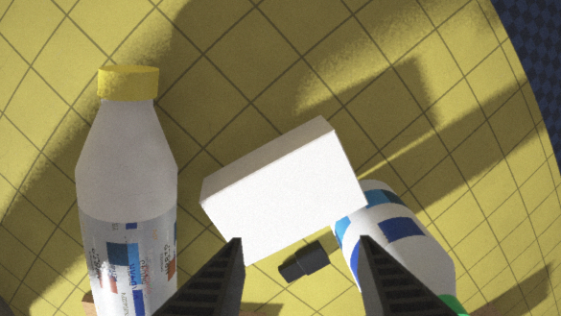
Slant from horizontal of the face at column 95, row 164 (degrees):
33 deg
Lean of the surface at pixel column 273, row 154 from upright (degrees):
0 deg
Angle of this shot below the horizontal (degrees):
68 deg
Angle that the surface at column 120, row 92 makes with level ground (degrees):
4 deg
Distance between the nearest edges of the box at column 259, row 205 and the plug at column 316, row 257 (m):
0.027 m
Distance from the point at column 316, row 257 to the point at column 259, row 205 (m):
0.069 m
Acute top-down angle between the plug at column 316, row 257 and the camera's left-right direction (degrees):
30 deg
